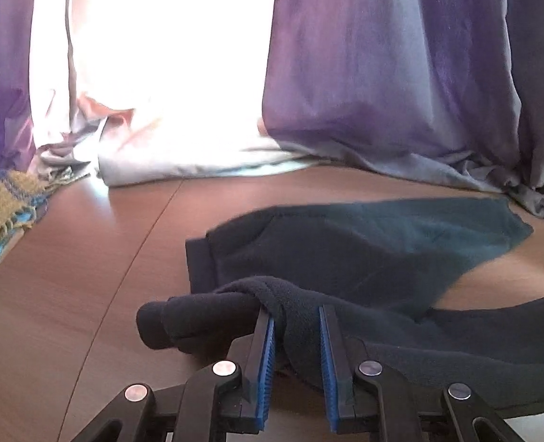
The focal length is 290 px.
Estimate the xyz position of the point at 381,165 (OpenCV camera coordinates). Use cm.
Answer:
(19.0, -10.1, 49.0)

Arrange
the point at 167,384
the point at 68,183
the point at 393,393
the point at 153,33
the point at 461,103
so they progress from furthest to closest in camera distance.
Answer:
the point at 68,183 > the point at 461,103 > the point at 153,33 > the point at 167,384 > the point at 393,393

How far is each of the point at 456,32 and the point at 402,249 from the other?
1.189ft

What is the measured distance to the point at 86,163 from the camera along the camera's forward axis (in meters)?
0.554

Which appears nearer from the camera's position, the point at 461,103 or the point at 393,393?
the point at 393,393

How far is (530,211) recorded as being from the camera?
419 millimetres

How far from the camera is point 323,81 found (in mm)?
397

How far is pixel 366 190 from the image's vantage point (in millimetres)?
451

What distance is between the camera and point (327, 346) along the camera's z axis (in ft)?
0.288

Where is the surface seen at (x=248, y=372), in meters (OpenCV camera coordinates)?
(-0.007, 0.043, 0.077)

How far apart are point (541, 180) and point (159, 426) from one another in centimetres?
64.7

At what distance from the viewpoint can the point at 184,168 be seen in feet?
1.539

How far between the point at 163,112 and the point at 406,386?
0.503 m

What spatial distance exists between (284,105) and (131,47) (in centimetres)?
26.2

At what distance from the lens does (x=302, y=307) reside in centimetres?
13.0

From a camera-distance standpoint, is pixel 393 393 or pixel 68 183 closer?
pixel 393 393

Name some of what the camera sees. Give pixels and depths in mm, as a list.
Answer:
- bunched waistband (205, 311): 139 mm
- round wooden table (110, 296): 298 mm

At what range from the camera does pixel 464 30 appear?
316mm
